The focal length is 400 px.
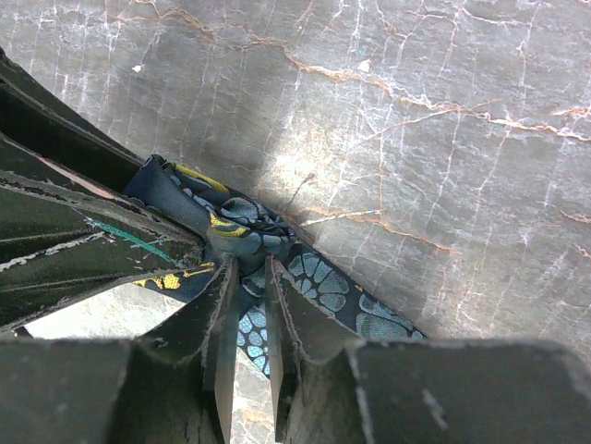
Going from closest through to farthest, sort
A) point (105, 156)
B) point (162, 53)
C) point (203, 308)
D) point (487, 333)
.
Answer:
point (203, 308), point (105, 156), point (487, 333), point (162, 53)

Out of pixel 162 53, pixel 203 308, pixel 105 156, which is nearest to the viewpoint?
pixel 203 308

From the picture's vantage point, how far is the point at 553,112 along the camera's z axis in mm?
141

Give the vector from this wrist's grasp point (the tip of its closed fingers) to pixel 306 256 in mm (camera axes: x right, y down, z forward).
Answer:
(21, -4, 11)

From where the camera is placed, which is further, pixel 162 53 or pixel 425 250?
pixel 162 53

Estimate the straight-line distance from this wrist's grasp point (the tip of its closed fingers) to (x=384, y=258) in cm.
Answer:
5.2

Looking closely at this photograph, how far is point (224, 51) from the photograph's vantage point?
0.562 ft

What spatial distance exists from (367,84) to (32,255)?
5.13 inches

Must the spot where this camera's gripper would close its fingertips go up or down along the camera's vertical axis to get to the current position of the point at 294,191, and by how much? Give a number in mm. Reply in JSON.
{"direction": "up", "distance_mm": 30}

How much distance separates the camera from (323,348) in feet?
0.241

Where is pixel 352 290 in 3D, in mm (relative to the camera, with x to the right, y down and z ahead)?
(21, 27, 157)

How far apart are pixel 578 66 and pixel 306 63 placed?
0.300 ft

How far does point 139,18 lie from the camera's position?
0.597 feet

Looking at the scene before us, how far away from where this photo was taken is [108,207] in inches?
4.35

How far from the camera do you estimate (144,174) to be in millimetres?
132

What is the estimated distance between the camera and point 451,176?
0.495ft

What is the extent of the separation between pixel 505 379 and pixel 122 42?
20.7 cm

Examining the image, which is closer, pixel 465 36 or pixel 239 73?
pixel 465 36

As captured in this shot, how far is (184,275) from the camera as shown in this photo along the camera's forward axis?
5.56 inches

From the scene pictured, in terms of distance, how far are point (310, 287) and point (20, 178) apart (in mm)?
104

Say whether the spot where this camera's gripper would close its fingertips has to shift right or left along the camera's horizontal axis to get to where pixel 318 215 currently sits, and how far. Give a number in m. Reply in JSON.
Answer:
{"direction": "right", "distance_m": 0.026}

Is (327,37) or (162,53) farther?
(162,53)

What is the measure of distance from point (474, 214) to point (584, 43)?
0.206 feet

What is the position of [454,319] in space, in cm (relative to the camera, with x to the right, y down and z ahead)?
(5.8, 3.6, 15.3)

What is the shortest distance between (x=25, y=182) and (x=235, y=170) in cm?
9.1

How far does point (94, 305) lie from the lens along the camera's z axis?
0.655ft

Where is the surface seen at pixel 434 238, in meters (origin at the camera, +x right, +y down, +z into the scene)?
(0.051, 0.006, 0.154)
